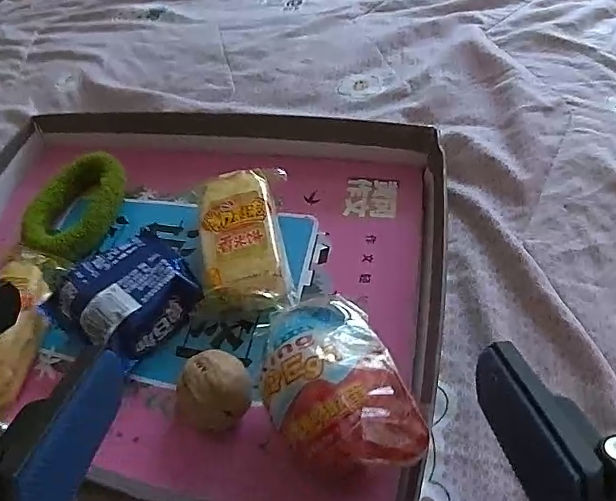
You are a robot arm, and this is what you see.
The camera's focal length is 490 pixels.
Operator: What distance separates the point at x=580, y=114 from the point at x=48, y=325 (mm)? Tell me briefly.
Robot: roughly 384mm
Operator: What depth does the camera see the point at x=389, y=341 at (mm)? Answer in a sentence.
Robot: The point at x=389, y=341 sits about 225mm away.
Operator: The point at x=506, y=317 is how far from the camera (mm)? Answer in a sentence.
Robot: The point at x=506, y=317 sits about 228mm away.
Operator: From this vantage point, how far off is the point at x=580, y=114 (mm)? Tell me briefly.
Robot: Estimated at 317mm.
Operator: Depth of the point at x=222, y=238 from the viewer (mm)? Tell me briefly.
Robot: 242mm, roughly.
